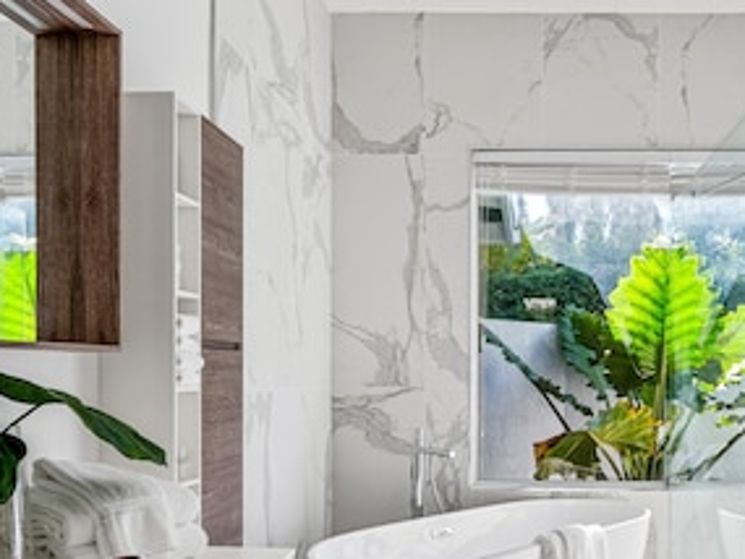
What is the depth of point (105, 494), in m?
1.636
